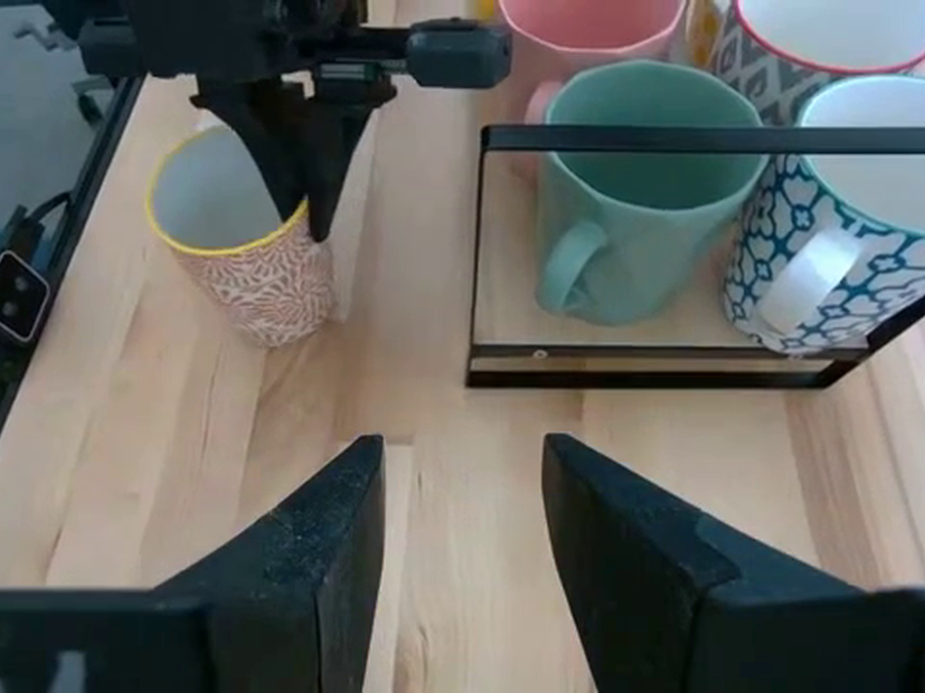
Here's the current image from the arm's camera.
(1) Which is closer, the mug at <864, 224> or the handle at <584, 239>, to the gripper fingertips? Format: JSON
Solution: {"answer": "handle"}
